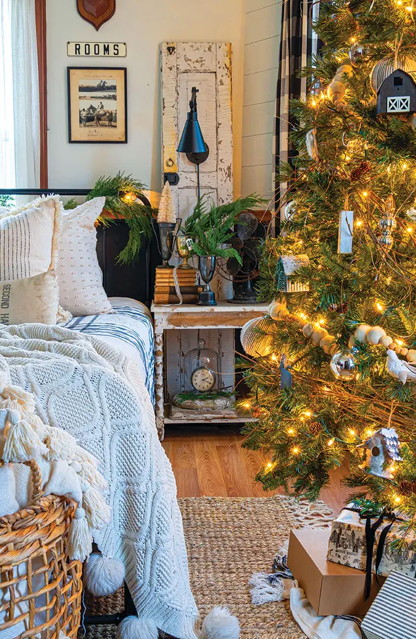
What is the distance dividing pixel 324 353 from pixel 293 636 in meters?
0.68

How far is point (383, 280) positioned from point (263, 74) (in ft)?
7.54

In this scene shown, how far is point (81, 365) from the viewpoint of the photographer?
1.62 metres

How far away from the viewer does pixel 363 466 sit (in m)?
1.52

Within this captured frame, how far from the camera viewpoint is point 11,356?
1729 millimetres

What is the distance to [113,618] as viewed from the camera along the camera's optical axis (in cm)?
165

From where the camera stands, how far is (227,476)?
271 centimetres

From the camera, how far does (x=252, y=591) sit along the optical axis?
71.8 inches

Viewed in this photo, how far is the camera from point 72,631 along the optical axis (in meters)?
1.24

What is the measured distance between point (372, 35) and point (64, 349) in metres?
1.08

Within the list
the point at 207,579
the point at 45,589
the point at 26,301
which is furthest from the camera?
the point at 26,301

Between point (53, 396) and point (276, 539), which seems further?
point (276, 539)

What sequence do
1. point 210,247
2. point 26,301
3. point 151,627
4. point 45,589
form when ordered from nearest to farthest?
point 45,589, point 151,627, point 26,301, point 210,247

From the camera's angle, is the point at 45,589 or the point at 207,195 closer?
the point at 45,589

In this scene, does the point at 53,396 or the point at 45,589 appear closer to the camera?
the point at 45,589

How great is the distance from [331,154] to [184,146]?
1.71 m

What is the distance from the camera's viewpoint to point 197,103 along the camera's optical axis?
3512mm

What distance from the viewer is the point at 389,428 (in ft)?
4.89

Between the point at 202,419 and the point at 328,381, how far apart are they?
1.55m

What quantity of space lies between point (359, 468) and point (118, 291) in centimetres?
212

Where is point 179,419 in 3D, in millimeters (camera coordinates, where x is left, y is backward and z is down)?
(135, -3175, 469)

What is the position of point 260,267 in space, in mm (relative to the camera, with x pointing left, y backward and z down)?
(-151, -1934, -149)

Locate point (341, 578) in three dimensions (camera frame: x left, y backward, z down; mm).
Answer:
(-324, -1648, 628)
